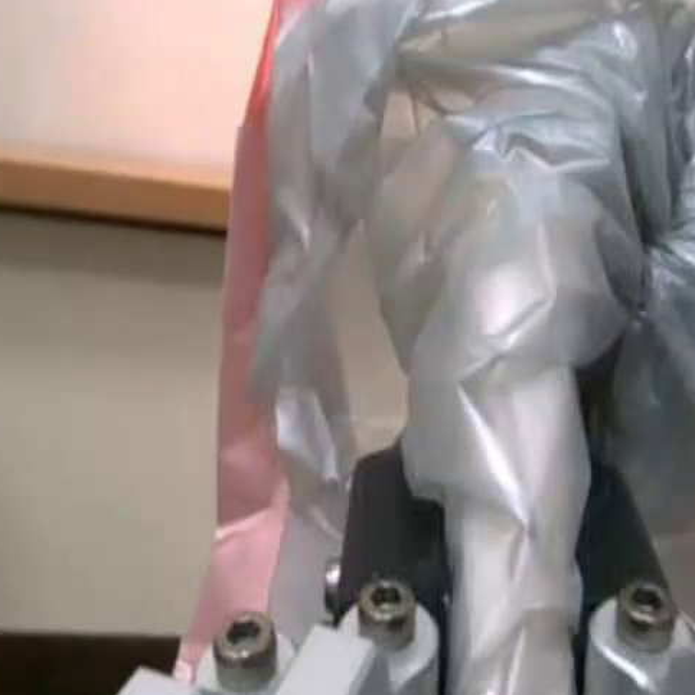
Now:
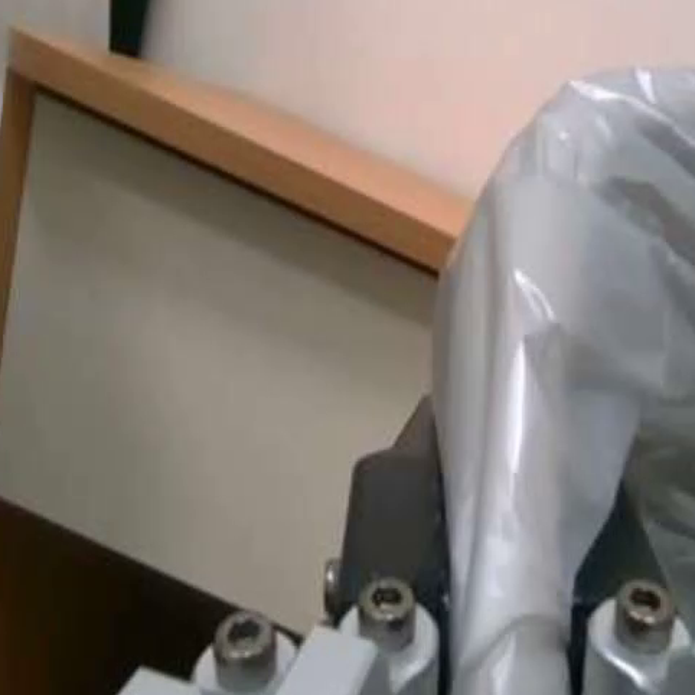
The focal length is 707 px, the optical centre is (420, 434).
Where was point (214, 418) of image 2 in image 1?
[28, 456]
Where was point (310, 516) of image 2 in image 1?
[150, 516]
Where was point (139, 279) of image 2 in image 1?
out of view
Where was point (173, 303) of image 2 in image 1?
out of view
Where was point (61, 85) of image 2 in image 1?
out of view
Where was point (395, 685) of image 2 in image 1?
on the gripper
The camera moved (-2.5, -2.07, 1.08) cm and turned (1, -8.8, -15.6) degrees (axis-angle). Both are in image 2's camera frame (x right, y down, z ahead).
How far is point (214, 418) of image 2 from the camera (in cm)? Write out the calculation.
In image 1: (28, 456)
Lens distortion: small
Without the rotation = (28, 456) rotated by (-1, 8.8, 15.6) degrees = (165, 381)
Parallax in x = 165 - 214 = -49 px
Pixels from centre = 165 - 420 = -255 px
Depth = (focal length * move right - pixels from centre * move ahead) / parallax = (707 * (-2.5) - (-255) * 1.08) / (-49) = (-1767.5 - (-275.4)) / (-49) = -1492.1 / (-49) = 30.5 cm
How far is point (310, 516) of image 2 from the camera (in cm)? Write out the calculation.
In image 1: (150, 516)
Lens distortion: small, but non-square pixels can throw off triangulation
Depth by eye: about 30.6 cm
